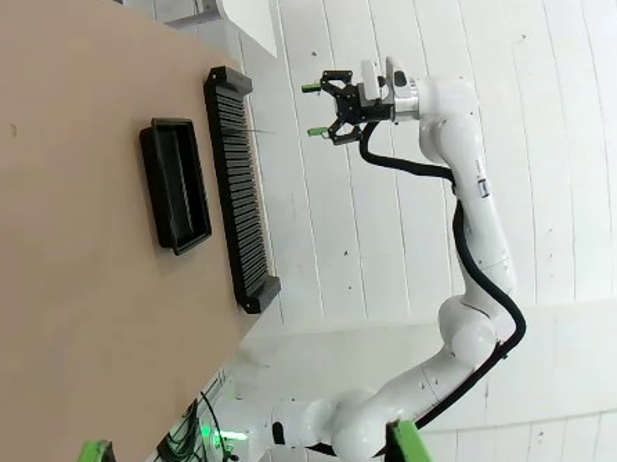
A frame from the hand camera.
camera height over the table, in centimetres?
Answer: 32.5 cm
